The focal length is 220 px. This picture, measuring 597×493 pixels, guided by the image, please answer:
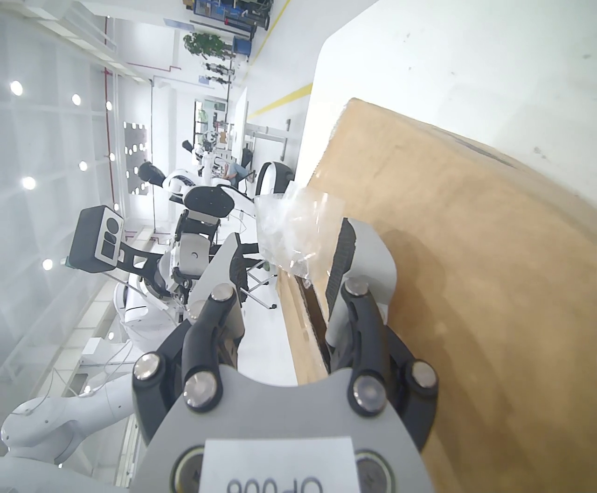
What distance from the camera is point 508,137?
18.7cm

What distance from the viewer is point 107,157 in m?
5.871

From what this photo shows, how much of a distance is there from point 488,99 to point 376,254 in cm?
24.2

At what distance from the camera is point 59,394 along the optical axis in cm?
388.9

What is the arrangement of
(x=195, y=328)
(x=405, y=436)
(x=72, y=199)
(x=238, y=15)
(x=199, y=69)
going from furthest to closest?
(x=199, y=69), (x=72, y=199), (x=238, y=15), (x=195, y=328), (x=405, y=436)

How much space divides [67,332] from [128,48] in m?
7.048

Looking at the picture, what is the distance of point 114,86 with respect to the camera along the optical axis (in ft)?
18.701

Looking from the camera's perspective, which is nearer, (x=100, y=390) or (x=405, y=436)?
(x=405, y=436)

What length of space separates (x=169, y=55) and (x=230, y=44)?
1963mm

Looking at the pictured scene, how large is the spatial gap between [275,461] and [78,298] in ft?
23.729

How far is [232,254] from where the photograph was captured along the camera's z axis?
0.366 ft

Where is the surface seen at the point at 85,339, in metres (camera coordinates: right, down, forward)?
(-4.593, 2.217, 4.749)

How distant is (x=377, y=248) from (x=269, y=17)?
5.439 m

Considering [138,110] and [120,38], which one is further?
[138,110]

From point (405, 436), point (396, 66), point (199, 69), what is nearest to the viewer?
point (405, 436)

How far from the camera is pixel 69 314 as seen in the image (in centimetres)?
478.5

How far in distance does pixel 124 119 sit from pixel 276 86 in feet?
17.865

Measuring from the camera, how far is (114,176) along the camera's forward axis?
6.115 metres

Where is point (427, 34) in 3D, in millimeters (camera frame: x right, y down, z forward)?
(178, -265, 263)

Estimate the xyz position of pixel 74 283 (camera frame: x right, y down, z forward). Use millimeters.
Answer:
(-5007, 1000, 4946)

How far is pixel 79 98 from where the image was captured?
4.572 meters

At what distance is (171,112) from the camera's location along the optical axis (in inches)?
244.67

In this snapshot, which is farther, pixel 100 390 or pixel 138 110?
pixel 138 110
